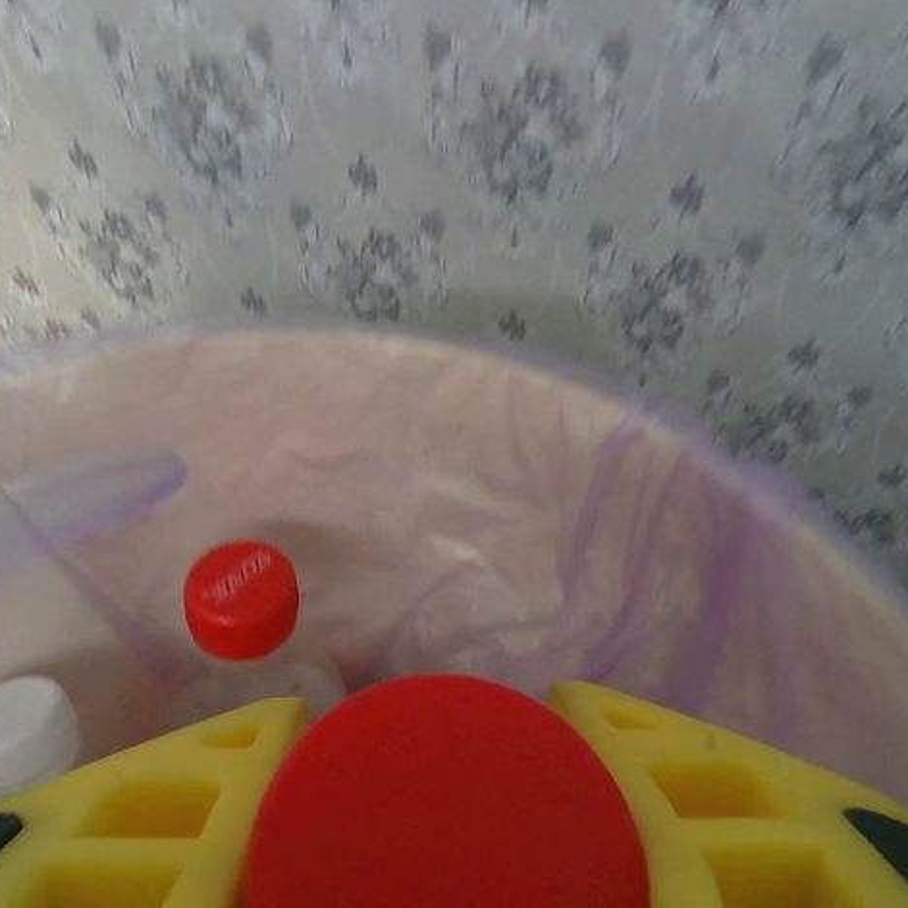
Prompt: If the photo were mistakenly rotated 180 degrees and then flipped left-to-right, which side of centre would the pale liner be on, right or left?
Response: right

Prompt: If the camera image were flipped horizontally, on which side of the pale liner would the white cap @ (x=10, y=735) appear, left or right?
Response: right

Prompt: Is it true that the red cap @ (x=241, y=602) is anywhere but the left half of the image?
Response: no

Prompt: If the arm must grab whichever item is horizontally nearer the left edge of the image, which does it take, the red cap @ (x=241, y=602) or the white cap @ (x=10, y=735)?
Response: the white cap

